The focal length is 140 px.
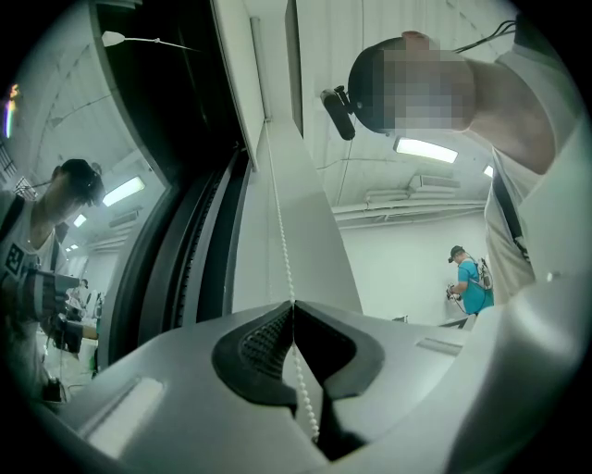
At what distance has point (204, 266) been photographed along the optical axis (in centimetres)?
22.9

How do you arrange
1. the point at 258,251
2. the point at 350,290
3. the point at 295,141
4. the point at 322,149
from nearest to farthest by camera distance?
the point at 350,290, the point at 258,251, the point at 295,141, the point at 322,149

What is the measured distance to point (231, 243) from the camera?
26.0 centimetres

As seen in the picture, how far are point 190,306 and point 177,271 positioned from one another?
59mm

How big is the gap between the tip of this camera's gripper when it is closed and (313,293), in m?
0.133

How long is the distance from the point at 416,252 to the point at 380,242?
0.686 m

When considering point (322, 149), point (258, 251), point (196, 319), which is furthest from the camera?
point (322, 149)

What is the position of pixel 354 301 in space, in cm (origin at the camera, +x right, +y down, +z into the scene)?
(10.4, 11.3, 21.6)

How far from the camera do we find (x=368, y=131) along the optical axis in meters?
1.243

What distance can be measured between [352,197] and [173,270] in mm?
2318

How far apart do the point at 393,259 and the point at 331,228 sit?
217.2cm

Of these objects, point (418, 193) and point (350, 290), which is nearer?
point (350, 290)

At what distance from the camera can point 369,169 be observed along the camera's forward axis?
1669 mm

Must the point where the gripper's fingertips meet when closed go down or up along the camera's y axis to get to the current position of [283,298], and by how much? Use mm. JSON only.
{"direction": "down", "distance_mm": 56}

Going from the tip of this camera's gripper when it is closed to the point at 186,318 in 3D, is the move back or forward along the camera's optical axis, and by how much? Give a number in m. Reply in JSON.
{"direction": "forward", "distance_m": 0.040}

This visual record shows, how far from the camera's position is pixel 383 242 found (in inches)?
80.02

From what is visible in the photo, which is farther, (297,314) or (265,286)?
(265,286)

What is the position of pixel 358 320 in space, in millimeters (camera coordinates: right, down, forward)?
(37, 49, 69)

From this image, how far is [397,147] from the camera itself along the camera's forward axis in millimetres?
1094

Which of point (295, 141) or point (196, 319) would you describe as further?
point (295, 141)

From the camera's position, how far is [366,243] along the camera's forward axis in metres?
2.046

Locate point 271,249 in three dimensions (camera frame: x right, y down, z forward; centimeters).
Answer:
(-4.8, 2.9, 28.6)

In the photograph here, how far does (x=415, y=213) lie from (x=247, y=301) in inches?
113.99

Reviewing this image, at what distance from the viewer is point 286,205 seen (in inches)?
13.86

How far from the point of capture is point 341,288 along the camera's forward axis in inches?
9.11

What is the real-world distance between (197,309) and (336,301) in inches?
9.08

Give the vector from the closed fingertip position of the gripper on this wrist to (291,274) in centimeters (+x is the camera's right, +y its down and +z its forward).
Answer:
(-1.3, 1.9, 14.4)
